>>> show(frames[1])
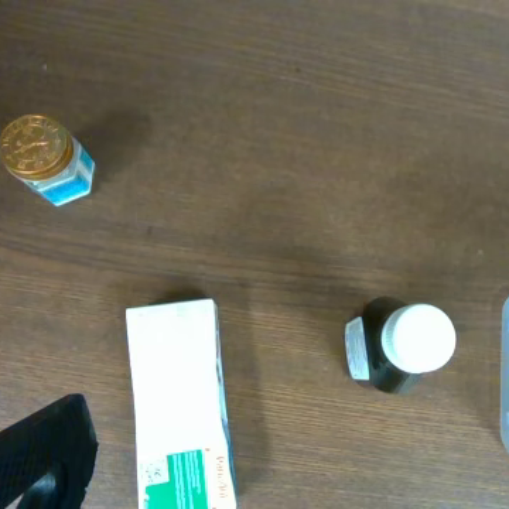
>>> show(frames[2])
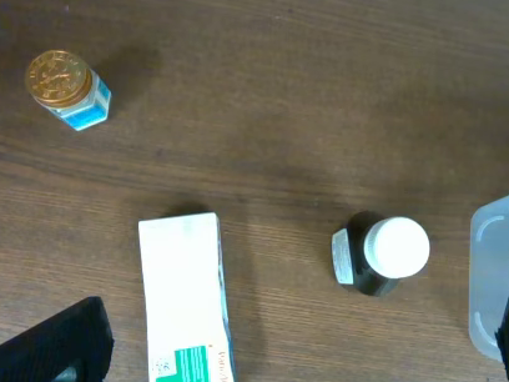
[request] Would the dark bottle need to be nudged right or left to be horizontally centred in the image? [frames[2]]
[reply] left
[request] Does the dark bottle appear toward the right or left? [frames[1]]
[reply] right
